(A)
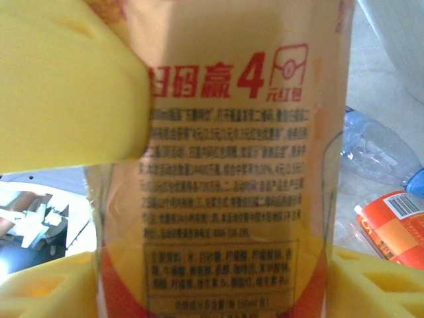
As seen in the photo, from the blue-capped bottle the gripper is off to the left.
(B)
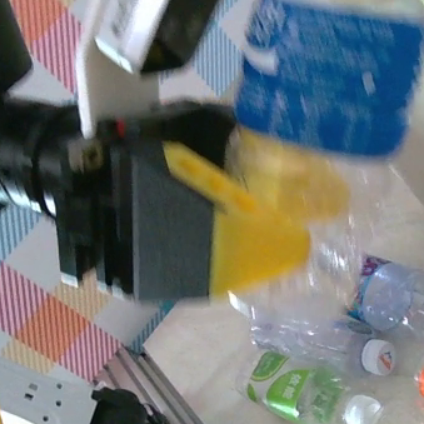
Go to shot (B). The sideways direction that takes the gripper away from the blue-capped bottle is left.
